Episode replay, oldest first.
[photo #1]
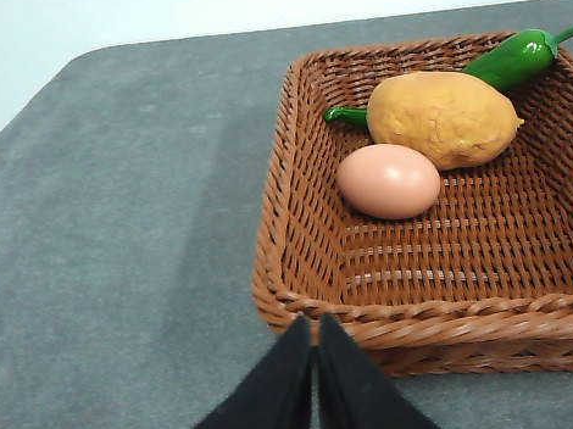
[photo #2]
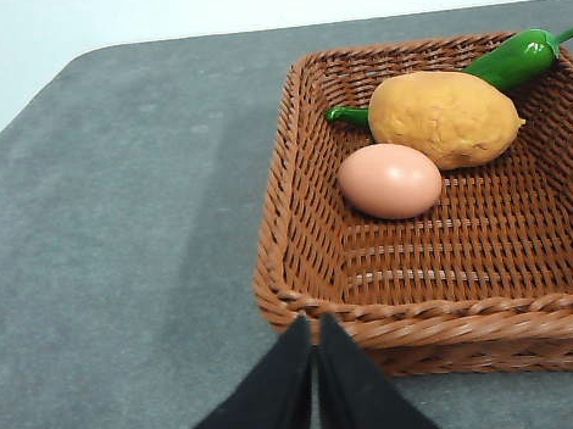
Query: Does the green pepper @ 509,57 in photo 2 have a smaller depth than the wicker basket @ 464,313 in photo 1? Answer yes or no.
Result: No
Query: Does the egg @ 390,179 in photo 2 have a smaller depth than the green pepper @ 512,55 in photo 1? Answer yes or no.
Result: Yes
